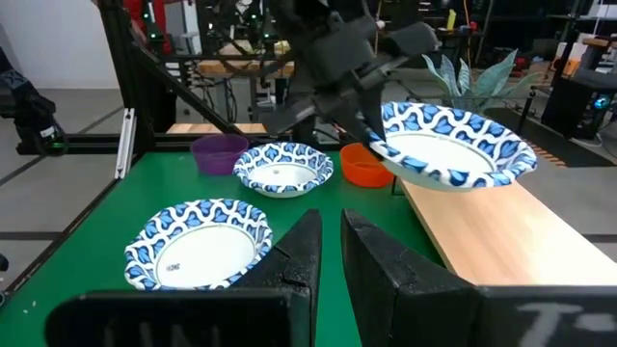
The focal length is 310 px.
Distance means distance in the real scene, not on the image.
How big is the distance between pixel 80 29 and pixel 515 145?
447.4 centimetres

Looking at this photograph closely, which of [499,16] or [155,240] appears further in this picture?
[499,16]

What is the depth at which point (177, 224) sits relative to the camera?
1.570 feet

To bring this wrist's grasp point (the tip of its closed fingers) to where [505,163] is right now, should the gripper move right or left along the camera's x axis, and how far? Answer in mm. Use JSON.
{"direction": "right", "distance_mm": 207}

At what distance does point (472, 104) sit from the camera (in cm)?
60.3

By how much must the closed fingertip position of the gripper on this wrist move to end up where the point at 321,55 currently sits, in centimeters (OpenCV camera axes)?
(0.2, -11.3, 14.0)

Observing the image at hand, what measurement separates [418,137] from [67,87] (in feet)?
15.36

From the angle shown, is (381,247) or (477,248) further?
(477,248)

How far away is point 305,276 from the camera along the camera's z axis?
2.47 inches

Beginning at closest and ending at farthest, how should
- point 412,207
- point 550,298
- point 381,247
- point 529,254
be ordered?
point 550,298 → point 381,247 → point 529,254 → point 412,207

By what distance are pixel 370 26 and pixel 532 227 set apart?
38.9 centimetres

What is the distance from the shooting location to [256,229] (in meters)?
0.46

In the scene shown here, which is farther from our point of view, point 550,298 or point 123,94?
point 123,94

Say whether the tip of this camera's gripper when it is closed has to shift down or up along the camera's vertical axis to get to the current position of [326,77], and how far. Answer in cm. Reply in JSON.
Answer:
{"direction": "up", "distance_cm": 9.9}

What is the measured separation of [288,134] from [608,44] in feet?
13.47

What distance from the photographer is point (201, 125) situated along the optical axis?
0.86 metres

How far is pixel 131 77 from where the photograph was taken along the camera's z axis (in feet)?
2.27

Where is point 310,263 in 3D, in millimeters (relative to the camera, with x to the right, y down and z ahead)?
(1, 19, 68)

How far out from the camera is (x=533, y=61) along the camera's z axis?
150.06 inches

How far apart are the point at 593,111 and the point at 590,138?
0.924 ft

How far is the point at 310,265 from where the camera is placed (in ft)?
0.22

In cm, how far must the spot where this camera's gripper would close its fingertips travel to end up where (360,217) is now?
1.2

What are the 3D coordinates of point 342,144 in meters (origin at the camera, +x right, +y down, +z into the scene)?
(0.090, -0.072, 0.761)

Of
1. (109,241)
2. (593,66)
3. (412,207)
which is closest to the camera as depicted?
(109,241)

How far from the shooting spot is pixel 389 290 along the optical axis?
0.209ft

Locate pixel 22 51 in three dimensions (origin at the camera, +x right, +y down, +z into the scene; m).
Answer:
(-3.247, -1.406, 3.570)

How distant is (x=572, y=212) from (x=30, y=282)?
2525 millimetres
